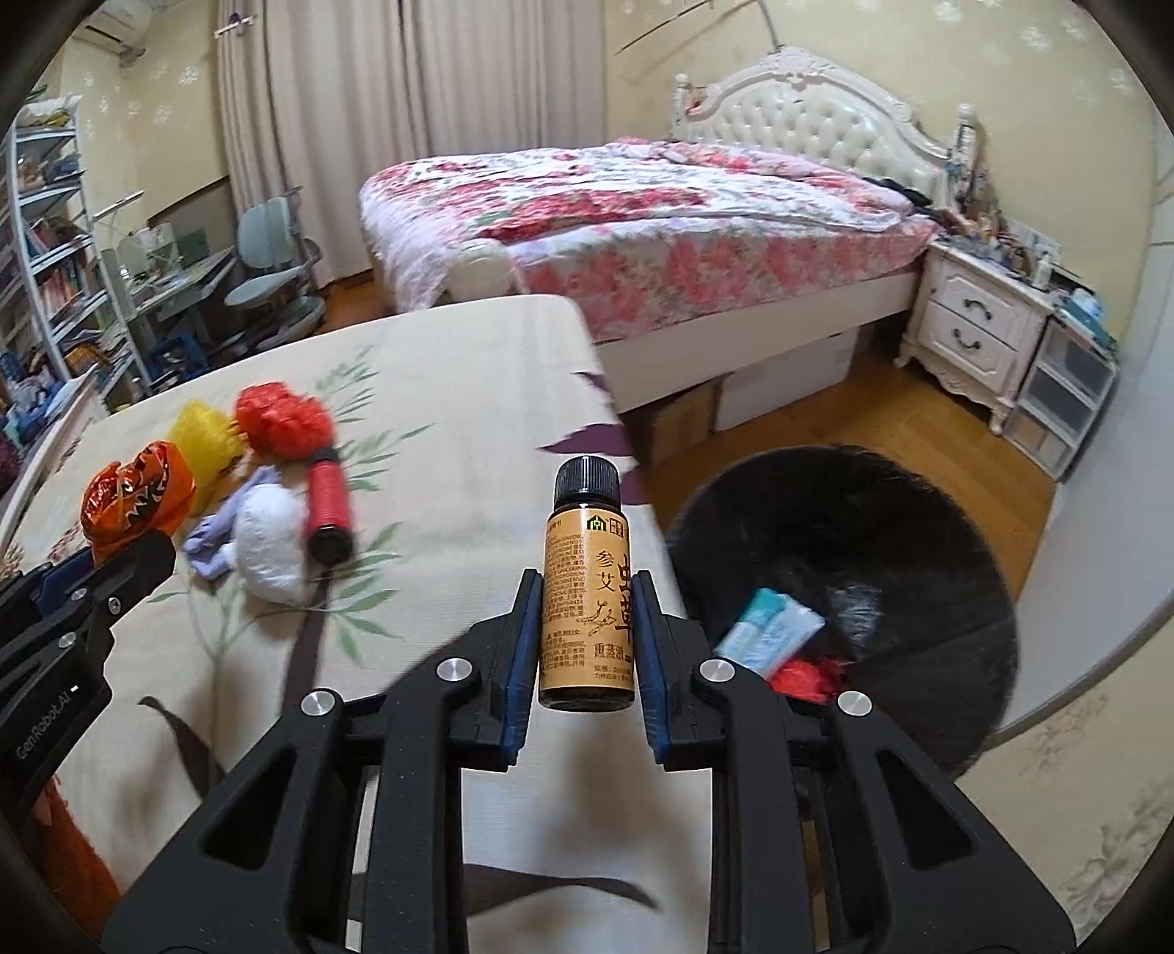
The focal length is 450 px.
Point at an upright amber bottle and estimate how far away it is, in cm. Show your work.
Position in the image: (585, 588)
Endpoints: (543, 584), (630, 584)
Apparent size = 630 - 543 = 87 px
True size ≈ 2.2 cm
Depth = focal length × true size / apparent size = 450 × 2.2 / 87 = 11.4 cm
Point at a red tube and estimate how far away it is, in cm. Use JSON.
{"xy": [329, 501], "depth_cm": 19.2}
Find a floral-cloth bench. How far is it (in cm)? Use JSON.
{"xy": [456, 412], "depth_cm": 27.6}
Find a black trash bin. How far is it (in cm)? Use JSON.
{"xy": [881, 544], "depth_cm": 34.3}
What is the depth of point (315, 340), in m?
0.384
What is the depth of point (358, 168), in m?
2.038
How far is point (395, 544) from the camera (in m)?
0.201
